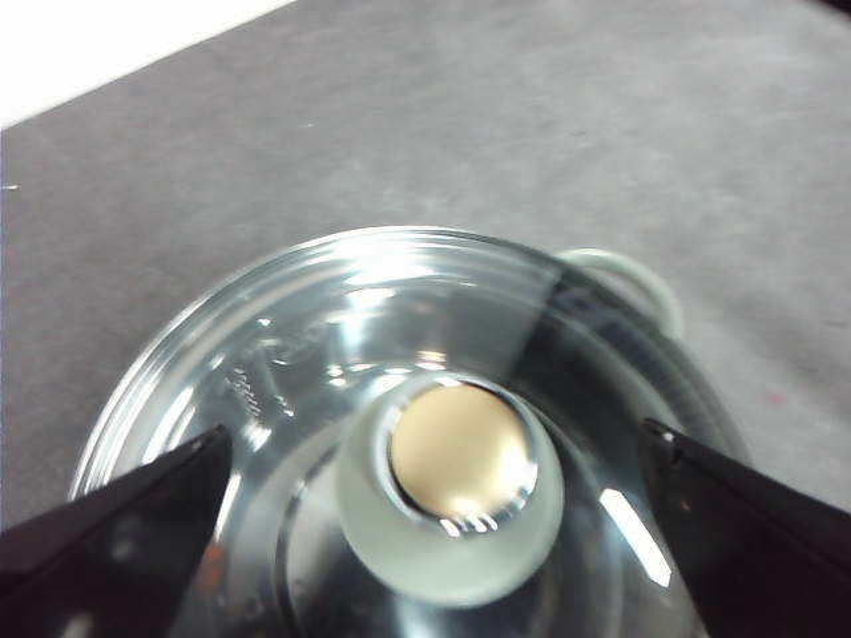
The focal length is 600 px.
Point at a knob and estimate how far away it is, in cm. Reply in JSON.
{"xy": [451, 500], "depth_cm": 16.4}
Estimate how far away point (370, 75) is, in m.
0.53
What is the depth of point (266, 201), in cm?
45.0
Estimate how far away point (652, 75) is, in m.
0.57
